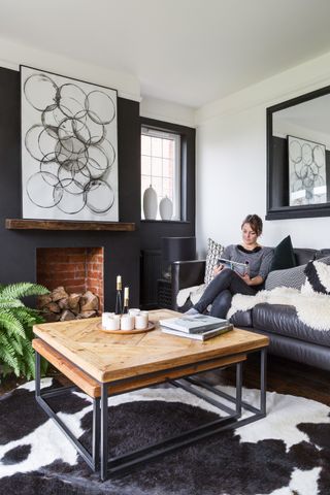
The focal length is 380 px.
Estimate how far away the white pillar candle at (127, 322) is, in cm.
191.2
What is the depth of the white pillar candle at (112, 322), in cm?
191.5
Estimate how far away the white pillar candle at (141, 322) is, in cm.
194.1
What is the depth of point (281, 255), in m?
3.166
